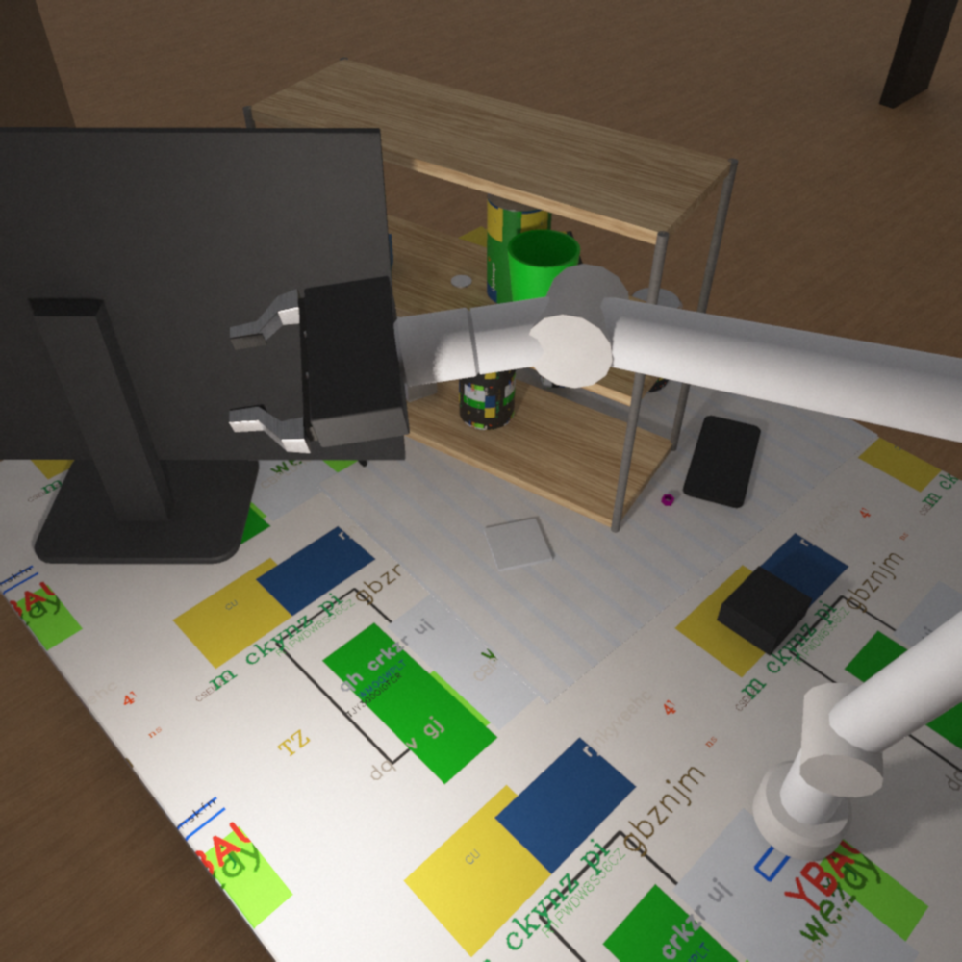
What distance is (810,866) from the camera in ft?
2.430

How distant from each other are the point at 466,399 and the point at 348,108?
13.46 inches

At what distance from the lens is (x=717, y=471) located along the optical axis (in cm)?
105.3

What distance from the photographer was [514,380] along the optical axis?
106.4 cm

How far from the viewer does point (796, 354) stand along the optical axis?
0.511m

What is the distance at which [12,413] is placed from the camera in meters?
0.918

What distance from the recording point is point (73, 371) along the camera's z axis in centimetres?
84.7

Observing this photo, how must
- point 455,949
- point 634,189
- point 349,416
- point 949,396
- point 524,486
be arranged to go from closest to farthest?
point 949,396 → point 349,416 → point 455,949 → point 634,189 → point 524,486

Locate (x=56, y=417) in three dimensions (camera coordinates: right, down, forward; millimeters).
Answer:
(-434, -64, 922)

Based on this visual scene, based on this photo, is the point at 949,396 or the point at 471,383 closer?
the point at 949,396

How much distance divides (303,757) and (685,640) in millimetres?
384

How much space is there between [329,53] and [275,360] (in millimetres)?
3327

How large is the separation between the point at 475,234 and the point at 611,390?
26.05 inches

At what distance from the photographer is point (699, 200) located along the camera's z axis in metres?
0.794

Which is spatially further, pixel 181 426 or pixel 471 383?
pixel 471 383

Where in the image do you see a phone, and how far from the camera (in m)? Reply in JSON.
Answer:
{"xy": [722, 462], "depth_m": 1.065}

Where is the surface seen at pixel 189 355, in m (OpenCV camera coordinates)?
(-0.280, -0.120, 0.866)

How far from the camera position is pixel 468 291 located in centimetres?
99.6
